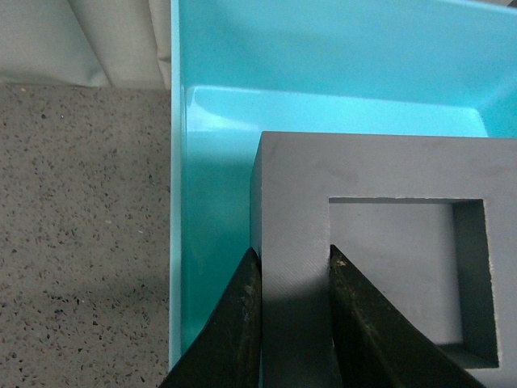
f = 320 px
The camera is 22.1 cm above the table.
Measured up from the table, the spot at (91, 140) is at 0.0 cm.
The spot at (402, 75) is 3.8 cm above the table.
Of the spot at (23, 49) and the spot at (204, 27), the spot at (23, 49) is lower.
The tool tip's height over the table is 12.4 cm.
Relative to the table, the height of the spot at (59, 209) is 0.0 cm.
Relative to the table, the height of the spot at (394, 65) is 4.8 cm.
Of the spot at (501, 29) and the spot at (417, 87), the spot at (417, 87) is lower.
